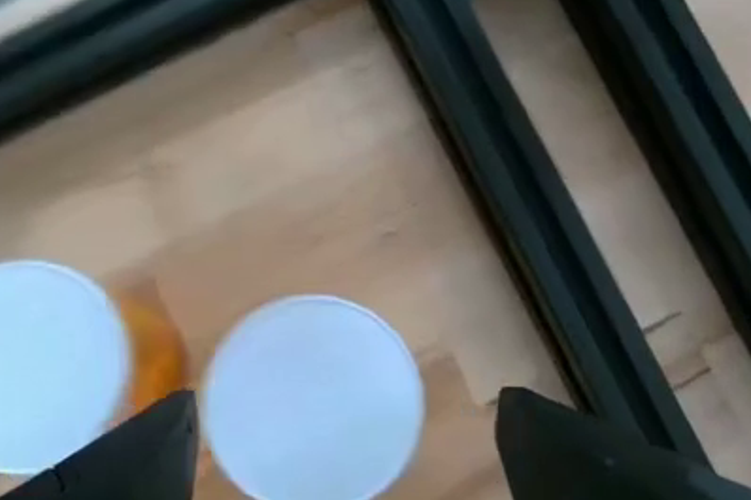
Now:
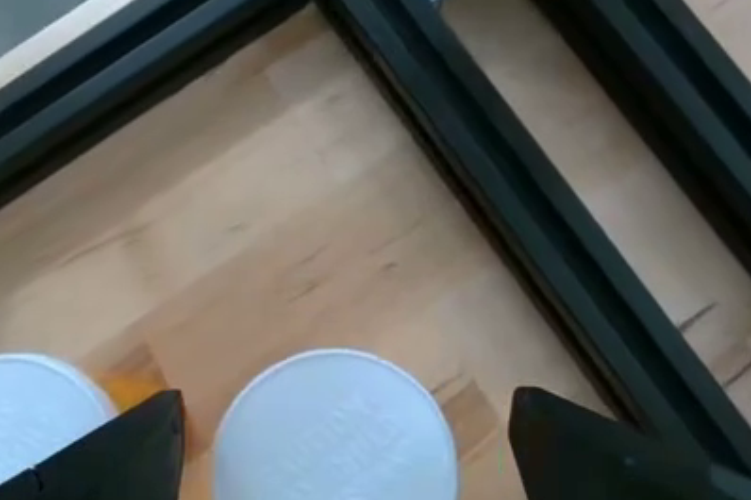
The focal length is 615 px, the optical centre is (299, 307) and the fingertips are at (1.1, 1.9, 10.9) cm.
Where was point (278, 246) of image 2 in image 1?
[290, 200]
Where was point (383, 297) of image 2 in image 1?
[380, 261]
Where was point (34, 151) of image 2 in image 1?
[73, 79]
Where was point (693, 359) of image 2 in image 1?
[651, 360]
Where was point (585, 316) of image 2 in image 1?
[560, 306]
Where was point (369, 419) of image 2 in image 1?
[352, 366]
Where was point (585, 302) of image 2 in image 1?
[562, 294]
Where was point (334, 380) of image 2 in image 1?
[325, 327]
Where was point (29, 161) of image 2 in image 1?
[66, 87]
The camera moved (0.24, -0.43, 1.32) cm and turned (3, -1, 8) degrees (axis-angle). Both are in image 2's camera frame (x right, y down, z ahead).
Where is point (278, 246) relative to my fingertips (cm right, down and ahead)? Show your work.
Match in image 1: (290, 200)
Lens distortion: small, but there's too little parallax to triangulate reliably
Estimated depth ~ 18.3 cm
Right of the camera = (x - centre x) * depth / focal length = (278 - 299) * 18.3 / 615 = -0.6 cm
Down from the camera = (y - centre y) * depth / focal length = (246 - 307) * 18.3 / 615 = -1.8 cm
Offset = (right, down, depth) - fingertips = (-0.6, -1.8, 18.3) - (1.1, 1.9, 10.9) = (-1.7, -3.7, 7.4) cm
If I closed now, would that point be between the fingertips? no
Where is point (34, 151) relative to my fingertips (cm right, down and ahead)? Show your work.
Match in image 1: (73, 79)
Lens distortion: small
Without the rotation = (73, 79) rotated by (-3, 1, -8) degrees = (62, 148)
Shift in x = 62 - 34 = 28 px
Pixels from centre = 62 - 299 = -237 px
Depth = (focal length * move right - pixels from centre * move ahead) / shift = (615 * 0.24 - (-237) * 1.32) / 28 = (147.6 - (-312.84)) / 28 = 460.44 / 28 = 16.4 cm
Right of the camera = (x - centre x) * depth / focal length = (34 - 299) * 16.4 / 615 = -7.1 cm
Down from the camera = (y - centre y) * depth / focal length = (151 - 307) * 16.4 / 615 = -4.2 cm
Offset = (right, down, depth) - fingertips = (-7.1, -4.2, 16.4) - (1.1, 1.9, 10.9) = (-8.2, -6.1, 5.5) cm
If I closed now, would that point be between the fingertips? no
